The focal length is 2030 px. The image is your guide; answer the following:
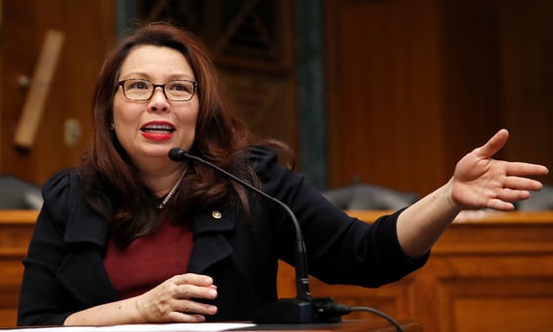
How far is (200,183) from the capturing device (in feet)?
14.1

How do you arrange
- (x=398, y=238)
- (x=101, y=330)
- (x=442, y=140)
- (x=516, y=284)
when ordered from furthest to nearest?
(x=442, y=140) → (x=516, y=284) → (x=398, y=238) → (x=101, y=330)

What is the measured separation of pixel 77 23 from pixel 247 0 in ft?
7.53

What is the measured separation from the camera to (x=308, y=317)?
3105 mm

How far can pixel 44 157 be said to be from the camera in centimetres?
1089

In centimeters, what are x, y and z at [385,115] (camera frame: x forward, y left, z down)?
(1341, -72, -33)

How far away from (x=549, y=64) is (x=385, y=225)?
34.9 feet

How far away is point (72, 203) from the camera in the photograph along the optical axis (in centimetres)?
439

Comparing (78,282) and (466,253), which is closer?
(78,282)

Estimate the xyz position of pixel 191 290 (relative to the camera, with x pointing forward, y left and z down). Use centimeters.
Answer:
(343, 14, 21)

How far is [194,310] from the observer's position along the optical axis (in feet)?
11.5

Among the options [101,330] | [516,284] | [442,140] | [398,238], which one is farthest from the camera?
[442,140]

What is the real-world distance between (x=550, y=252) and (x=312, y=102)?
757 centimetres

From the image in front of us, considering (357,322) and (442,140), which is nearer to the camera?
(357,322)

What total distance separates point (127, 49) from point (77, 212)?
44 cm

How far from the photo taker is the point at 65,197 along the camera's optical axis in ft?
14.5

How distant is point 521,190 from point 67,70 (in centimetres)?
790

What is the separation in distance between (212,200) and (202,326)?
4.12 ft

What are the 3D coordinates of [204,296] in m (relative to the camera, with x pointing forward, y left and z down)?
(3.39, 0.12, 0.22)

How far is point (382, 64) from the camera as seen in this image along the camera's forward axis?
44.3ft

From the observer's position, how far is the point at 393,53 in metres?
13.4

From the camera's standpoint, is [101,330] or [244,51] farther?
[244,51]

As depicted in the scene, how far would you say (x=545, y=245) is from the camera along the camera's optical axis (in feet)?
20.7
